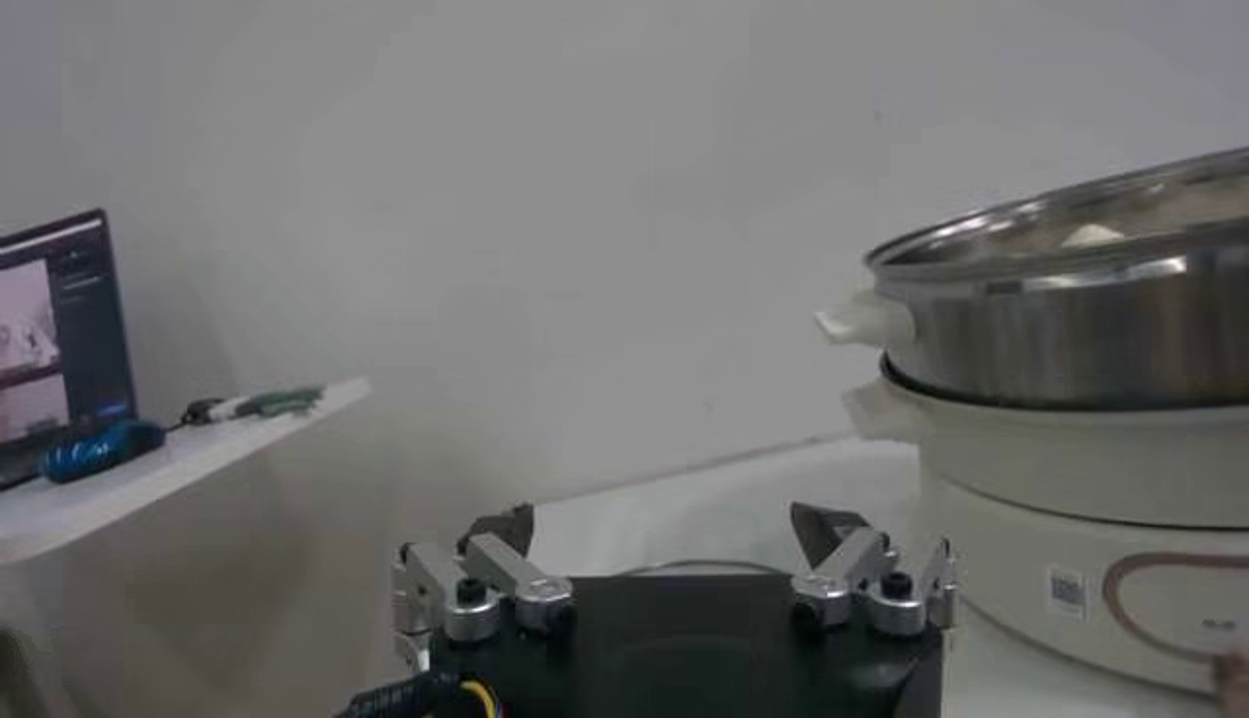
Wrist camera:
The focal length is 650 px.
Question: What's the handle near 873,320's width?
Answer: Around 0.055 meters, I'd say.

